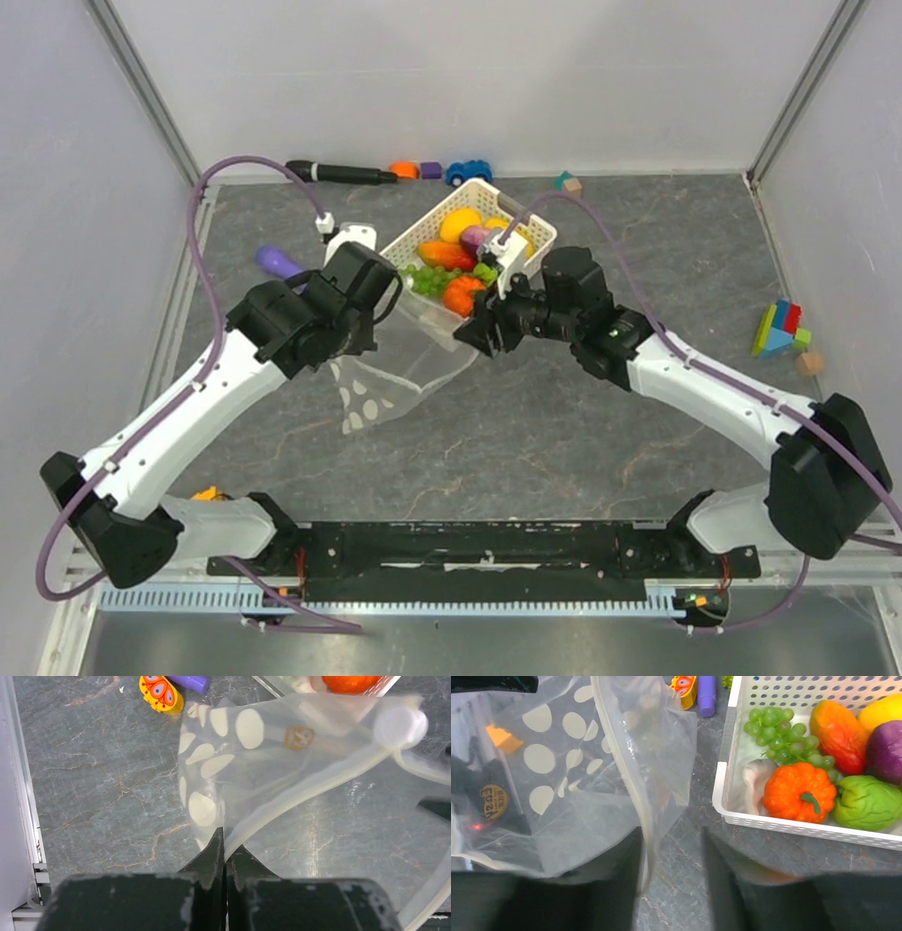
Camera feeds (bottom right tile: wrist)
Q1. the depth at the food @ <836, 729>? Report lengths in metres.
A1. Its depth is about 0.290 metres.

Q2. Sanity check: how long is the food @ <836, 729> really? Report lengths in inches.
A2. I'd put the food @ <836, 729> at 4.0 inches.

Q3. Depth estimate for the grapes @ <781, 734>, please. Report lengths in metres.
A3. Its depth is about 0.314 metres.

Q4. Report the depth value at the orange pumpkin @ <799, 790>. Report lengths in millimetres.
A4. 264 millimetres.

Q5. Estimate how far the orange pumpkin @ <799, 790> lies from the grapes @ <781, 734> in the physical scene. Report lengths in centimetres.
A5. It comes to 9.5 centimetres.

